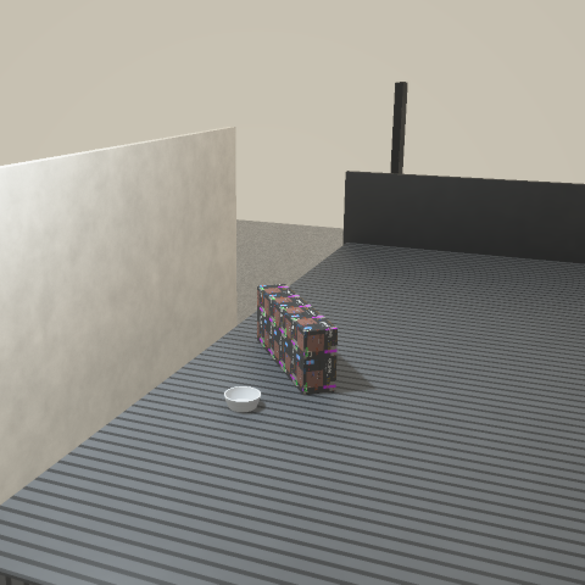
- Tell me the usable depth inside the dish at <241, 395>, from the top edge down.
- 17 millimetres
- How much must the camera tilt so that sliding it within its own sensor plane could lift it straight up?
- 17°
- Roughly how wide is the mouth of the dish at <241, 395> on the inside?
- 51 millimetres
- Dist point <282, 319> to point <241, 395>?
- 156 millimetres
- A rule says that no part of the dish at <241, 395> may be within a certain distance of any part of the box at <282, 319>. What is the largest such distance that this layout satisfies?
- 73 millimetres
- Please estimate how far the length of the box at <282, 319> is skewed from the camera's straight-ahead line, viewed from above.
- 19°
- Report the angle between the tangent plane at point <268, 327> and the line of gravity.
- 0°
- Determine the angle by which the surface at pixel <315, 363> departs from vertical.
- 0°
